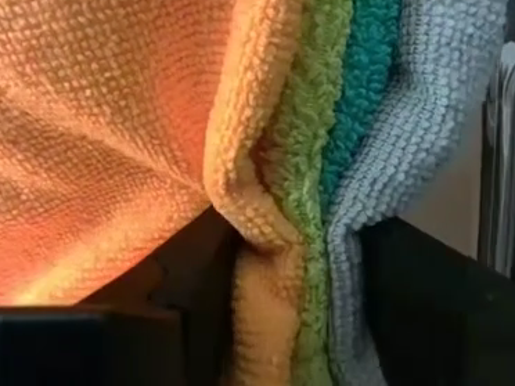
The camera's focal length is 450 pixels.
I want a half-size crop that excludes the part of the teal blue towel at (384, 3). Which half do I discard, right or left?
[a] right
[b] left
a
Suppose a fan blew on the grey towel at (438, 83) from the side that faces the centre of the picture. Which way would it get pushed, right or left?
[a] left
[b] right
b
